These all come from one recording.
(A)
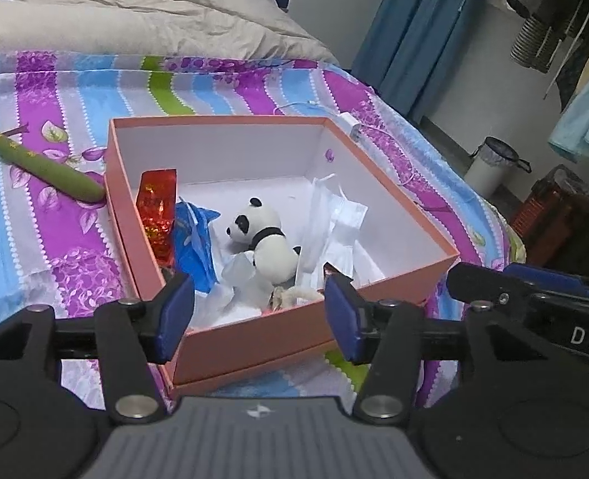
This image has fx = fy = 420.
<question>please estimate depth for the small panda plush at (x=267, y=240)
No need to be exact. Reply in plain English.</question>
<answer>The scene depth at the small panda plush at (x=267, y=240) is 19in.</answer>
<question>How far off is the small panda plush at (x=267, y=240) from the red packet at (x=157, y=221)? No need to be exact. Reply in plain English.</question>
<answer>The estimated distance from the small panda plush at (x=267, y=240) to the red packet at (x=157, y=221) is 5in.</answer>
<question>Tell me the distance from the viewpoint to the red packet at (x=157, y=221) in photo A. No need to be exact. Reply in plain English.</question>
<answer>Seen from the camera, the red packet at (x=157, y=221) in photo A lies at a depth of 18in.</answer>
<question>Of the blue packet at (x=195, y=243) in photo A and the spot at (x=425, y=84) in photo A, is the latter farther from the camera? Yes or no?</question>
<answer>yes</answer>
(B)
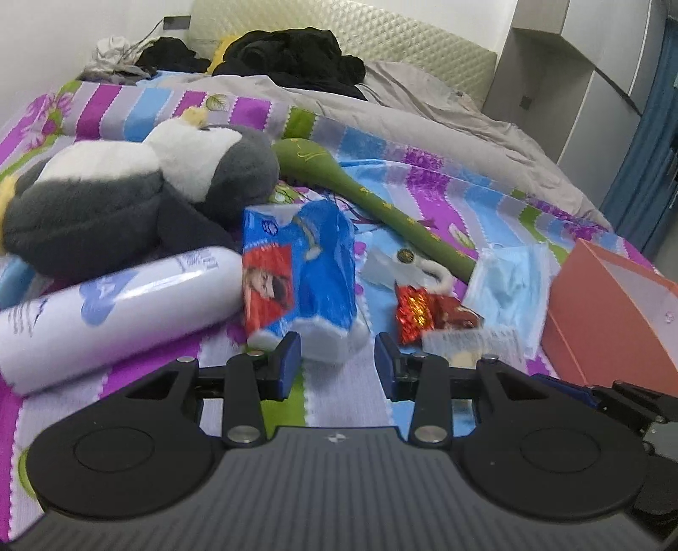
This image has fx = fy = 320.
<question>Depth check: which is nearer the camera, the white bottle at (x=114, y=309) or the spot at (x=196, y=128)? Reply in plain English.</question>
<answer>Comparing how far the white bottle at (x=114, y=309) and the spot at (x=196, y=128) are from the camera, the nearer is the white bottle at (x=114, y=309).</answer>
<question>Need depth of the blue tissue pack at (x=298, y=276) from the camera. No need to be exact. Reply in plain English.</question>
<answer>In this image, the depth of the blue tissue pack at (x=298, y=276) is roughly 10in.</answer>
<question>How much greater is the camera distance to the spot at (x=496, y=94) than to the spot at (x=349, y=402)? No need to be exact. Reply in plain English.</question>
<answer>In this image, the spot at (x=496, y=94) is behind the spot at (x=349, y=402) by roughly 58in.</answer>
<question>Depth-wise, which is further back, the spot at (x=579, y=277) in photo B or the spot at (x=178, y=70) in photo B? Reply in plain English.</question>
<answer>Checking the spot at (x=579, y=277) in photo B against the spot at (x=178, y=70) in photo B, the farther from the camera turns out to be the spot at (x=178, y=70) in photo B.</answer>
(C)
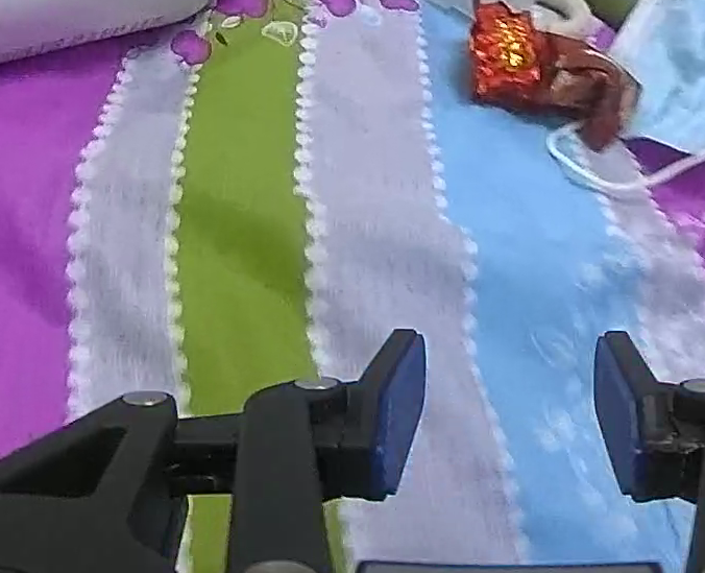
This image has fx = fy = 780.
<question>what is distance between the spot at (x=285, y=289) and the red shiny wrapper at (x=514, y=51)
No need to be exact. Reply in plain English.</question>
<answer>The vector from the spot at (x=285, y=289) to the red shiny wrapper at (x=514, y=51) has a length of 7in.</answer>
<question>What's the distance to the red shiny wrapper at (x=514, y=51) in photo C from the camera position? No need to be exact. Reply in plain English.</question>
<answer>The red shiny wrapper at (x=514, y=51) in photo C appears at a camera distance of 14in.</answer>
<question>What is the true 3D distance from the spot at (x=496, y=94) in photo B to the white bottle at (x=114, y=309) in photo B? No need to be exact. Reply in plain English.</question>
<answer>The distance from the spot at (x=496, y=94) in photo B to the white bottle at (x=114, y=309) in photo B is 89in.</answer>
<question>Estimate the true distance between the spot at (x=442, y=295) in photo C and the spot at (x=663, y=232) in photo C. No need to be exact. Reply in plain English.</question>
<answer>The real-world distance between the spot at (x=442, y=295) in photo C and the spot at (x=663, y=232) in photo C is approximately 5in.</answer>
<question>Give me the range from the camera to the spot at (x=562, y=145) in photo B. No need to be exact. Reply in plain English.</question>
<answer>The range from the camera to the spot at (x=562, y=145) in photo B is 59in.</answer>
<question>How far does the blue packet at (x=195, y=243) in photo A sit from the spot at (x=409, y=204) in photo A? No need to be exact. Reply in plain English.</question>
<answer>As the crow flies, the spot at (x=409, y=204) in photo A to the blue packet at (x=195, y=243) in photo A is 11in.</answer>
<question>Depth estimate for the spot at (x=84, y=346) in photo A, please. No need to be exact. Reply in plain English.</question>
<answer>Along the camera's viewing axis, the spot at (x=84, y=346) in photo A is 3in out.</answer>
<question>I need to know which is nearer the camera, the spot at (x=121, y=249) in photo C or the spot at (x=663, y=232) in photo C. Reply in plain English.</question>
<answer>Of the spot at (x=663, y=232) in photo C and the spot at (x=121, y=249) in photo C, the one nearer the lens is the spot at (x=121, y=249) in photo C.</answer>
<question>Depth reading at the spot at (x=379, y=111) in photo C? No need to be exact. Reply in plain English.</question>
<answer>The z-distance from the camera to the spot at (x=379, y=111) in photo C is 13in.</answer>
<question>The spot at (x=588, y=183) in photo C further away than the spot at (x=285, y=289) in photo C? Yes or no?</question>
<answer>yes</answer>
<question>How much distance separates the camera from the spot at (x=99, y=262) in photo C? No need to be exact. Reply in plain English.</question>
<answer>In camera coordinates, the spot at (x=99, y=262) in photo C has a depth of 10in.</answer>
